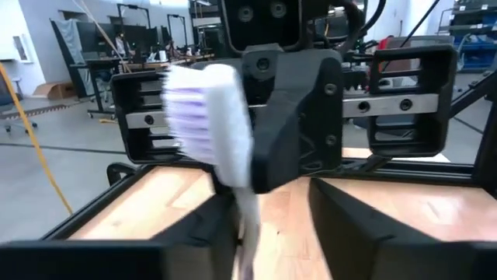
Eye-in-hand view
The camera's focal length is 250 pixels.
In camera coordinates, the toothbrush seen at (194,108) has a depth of seven centimetres.
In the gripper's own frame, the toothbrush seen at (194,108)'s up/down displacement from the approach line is four centimetres up.
